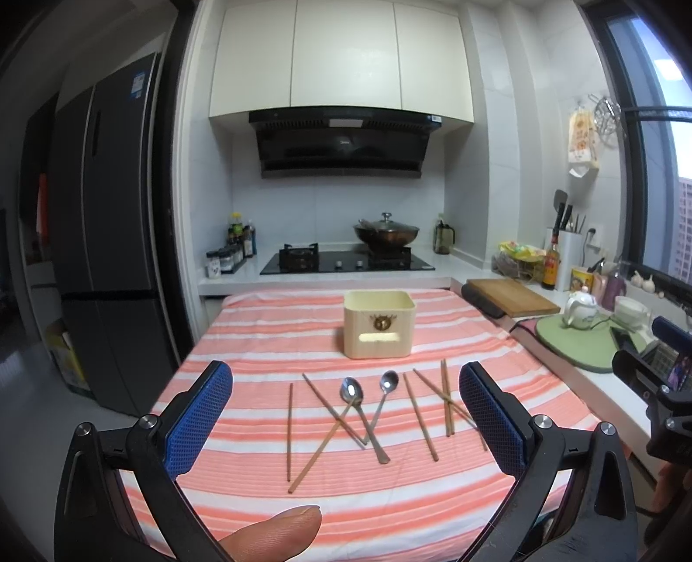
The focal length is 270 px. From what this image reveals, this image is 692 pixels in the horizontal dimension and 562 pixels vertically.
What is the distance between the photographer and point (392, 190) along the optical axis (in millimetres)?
1513

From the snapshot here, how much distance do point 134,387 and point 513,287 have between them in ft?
5.92

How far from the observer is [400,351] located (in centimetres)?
60.6

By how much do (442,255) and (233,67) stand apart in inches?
58.70

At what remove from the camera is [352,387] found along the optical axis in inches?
18.96

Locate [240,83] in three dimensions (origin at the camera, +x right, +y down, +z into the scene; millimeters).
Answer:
(-482, -908, 924)

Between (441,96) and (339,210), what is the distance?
0.85 metres

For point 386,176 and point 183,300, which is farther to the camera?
point 386,176

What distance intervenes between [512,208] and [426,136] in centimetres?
57.4

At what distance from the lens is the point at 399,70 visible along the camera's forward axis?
96.9 centimetres

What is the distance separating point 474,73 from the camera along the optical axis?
0.94m

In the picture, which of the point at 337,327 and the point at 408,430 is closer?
the point at 408,430

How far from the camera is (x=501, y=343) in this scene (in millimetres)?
617

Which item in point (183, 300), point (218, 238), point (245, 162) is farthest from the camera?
point (245, 162)

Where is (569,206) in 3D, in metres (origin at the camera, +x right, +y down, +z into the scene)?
(0.910, -0.309, 0.784)

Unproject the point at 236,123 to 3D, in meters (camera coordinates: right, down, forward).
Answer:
(-0.553, -0.804, 1.124)

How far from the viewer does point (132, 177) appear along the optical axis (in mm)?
758

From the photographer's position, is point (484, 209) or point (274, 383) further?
point (484, 209)

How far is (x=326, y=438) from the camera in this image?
379mm

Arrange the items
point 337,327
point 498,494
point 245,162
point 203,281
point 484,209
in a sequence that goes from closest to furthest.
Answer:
1. point 498,494
2. point 337,327
3. point 203,281
4. point 484,209
5. point 245,162

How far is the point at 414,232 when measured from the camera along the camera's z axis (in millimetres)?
1224

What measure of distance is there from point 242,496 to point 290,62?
1458 mm

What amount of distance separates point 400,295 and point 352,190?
0.98 meters
